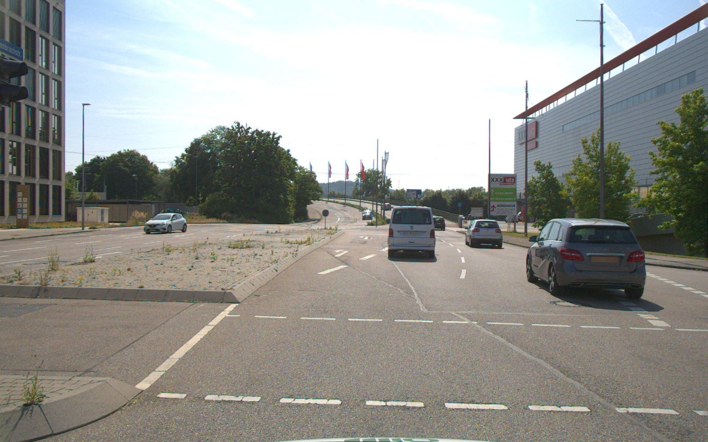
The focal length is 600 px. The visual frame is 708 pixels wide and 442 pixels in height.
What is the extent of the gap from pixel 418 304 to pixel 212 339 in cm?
424

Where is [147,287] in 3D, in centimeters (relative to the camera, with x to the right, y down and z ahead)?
(-378, 119, 1058)

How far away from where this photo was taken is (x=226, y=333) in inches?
300

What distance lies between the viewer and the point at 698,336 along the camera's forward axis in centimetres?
825

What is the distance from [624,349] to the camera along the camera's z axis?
23.3 ft

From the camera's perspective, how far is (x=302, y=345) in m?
6.99

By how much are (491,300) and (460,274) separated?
5.06m

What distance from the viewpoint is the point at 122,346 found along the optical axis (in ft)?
22.1

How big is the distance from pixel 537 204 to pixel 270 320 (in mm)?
49572

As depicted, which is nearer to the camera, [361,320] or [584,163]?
[361,320]

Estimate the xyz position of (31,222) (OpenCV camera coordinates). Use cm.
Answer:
(-2836, 42, 5138)

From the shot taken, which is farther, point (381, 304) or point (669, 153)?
point (669, 153)

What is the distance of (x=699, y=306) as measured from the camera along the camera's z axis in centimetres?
1112

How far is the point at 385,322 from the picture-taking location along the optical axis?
8.74 metres

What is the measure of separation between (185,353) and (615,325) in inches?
243

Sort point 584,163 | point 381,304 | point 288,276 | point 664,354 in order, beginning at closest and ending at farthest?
point 664,354, point 381,304, point 288,276, point 584,163

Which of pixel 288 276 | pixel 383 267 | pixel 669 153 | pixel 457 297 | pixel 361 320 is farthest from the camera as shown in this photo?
pixel 669 153

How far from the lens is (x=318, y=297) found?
11246 mm

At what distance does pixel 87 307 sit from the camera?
922 cm

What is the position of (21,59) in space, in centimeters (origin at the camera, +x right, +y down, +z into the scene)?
(-438, -195, 771)

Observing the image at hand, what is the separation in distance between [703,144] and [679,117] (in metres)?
1.76

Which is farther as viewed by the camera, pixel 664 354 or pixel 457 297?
pixel 457 297

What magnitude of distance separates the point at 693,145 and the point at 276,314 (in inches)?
1097
